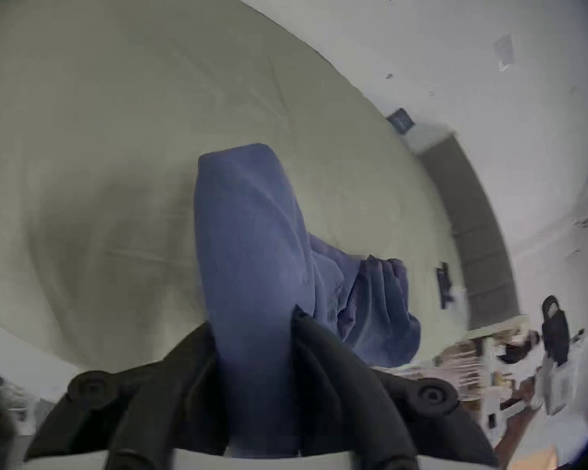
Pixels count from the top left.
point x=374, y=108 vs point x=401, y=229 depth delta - 489 mm
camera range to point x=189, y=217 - 196 mm
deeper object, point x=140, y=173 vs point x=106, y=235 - point x=140, y=173
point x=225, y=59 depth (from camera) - 313 mm
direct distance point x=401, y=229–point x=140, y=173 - 540 mm
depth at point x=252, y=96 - 319 mm
